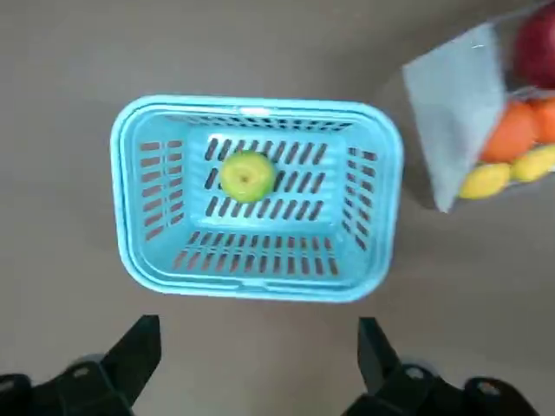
Prompt: If the camera moved only as far as the fruit near (247, 175) is away, would it still fall short of the apple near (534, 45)?
Response: no

Prompt: Which way, right or left, should the apple be pushed, as seen from the camera, to bring it to the middle of the picture?
Response: left

Prompt: With left and right reversed by mistake, which of the fruit near (247, 175) or the apple would be picked as 'the one on the right'?
Response: the fruit

Prompt: Stretching a string straight from the camera to each, which of the fruit near (247, 175) or the apple needs more string?
Response: the fruit

Prompt: If the gripper and the fruit near (247, 175) were listed in the camera's left-to-right order, would the fruit near (247, 175) come last?
Response: no

